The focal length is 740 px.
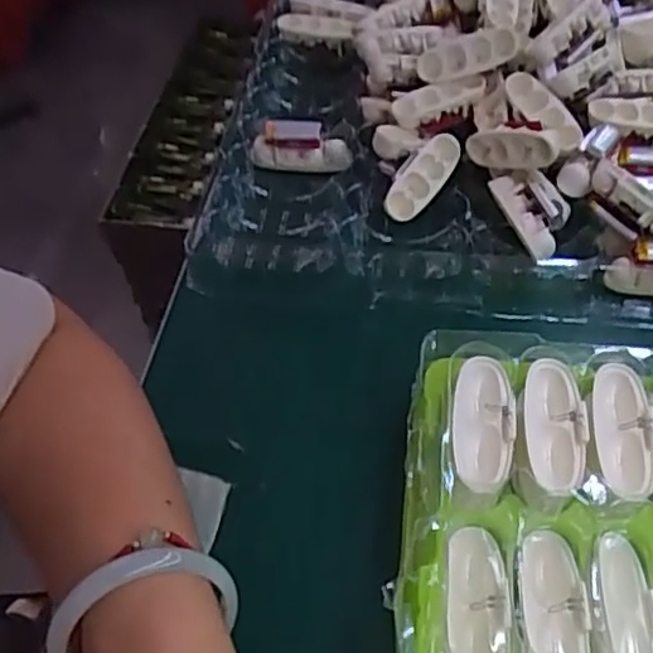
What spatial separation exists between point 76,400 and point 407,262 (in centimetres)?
19.7

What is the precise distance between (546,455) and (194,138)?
1234mm

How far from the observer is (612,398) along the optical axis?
320mm

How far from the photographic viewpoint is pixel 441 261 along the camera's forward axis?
1.397ft

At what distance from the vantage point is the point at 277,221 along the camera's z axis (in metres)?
0.46

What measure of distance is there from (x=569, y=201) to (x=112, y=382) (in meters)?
0.28

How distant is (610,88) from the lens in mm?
466

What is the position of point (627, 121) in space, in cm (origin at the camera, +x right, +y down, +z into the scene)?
(19.1, -12.8, 44.6)

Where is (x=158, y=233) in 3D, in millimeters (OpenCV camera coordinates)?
(-257, -145, 1249)

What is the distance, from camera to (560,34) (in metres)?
0.46

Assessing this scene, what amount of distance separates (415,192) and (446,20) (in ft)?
0.52

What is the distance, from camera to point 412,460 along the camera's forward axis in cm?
32.0

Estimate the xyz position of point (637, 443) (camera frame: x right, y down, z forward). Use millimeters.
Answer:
(137, 51, 304)

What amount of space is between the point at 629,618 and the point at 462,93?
1.071ft

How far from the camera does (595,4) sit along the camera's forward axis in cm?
46.3

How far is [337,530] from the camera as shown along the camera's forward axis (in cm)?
36.8

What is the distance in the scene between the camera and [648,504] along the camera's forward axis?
0.968 feet
